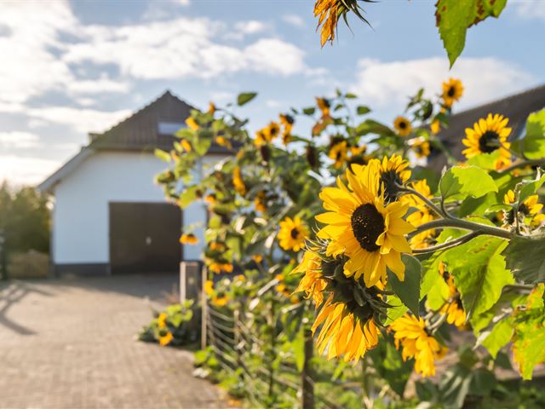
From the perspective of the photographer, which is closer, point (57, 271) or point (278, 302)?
point (278, 302)

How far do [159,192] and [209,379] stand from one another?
11811 mm

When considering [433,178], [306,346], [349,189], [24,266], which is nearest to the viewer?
[349,189]

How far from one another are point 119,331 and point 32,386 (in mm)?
2700

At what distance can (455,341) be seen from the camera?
7.05m

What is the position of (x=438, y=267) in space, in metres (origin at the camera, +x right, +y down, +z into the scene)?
(0.21, 0.08, 0.73)

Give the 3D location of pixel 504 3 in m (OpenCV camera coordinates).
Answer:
(0.27, -0.23, 0.65)

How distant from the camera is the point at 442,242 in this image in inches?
30.0

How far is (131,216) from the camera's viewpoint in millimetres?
17172

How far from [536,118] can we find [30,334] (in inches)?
348

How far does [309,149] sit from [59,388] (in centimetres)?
455

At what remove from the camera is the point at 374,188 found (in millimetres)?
653

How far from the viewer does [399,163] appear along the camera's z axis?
0.74m

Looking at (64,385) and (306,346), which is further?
(64,385)

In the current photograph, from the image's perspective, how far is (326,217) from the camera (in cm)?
66

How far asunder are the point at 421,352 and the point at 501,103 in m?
12.7

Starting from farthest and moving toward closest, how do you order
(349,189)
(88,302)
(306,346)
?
1. (88,302)
2. (306,346)
3. (349,189)

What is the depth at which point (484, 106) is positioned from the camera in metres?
13.7

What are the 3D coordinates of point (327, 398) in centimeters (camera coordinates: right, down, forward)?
(47, 165, 477)

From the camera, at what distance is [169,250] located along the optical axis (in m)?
17.6

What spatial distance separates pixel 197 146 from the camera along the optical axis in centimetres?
352

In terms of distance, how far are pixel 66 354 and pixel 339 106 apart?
580 cm

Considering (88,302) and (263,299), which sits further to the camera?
(88,302)
